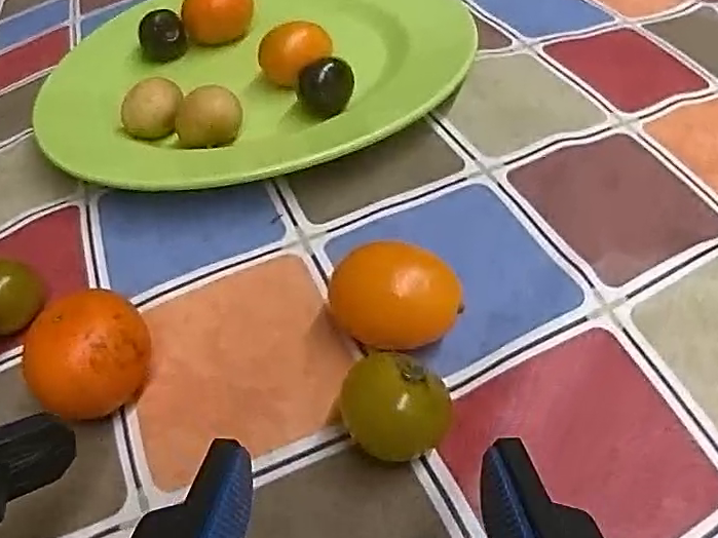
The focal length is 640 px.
camera range to the green plate @ (399, 28):
30.4 cm.
the green tomato @ (393, 402) measured width:
2.9 cm.
3D distance between the green tomato @ (393, 402) and the green plate @ (399, 28):
22.0 cm.
